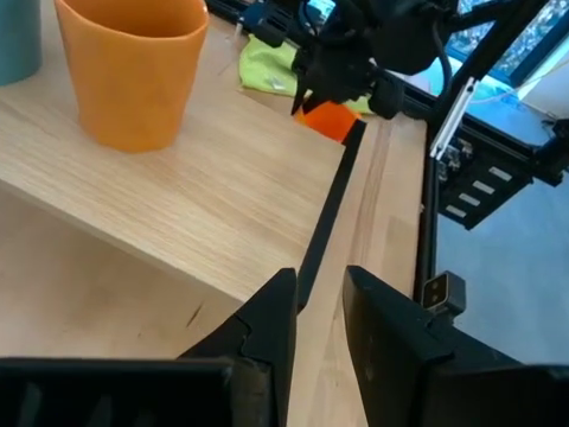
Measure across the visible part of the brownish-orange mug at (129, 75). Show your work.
Actual size: about 7.6 cm
Opposite edges: (71, 75), (195, 75)
Size in the image = 195 - 71 = 124 px
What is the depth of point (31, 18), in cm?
26.8
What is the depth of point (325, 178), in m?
0.34
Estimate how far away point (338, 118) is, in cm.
53.0
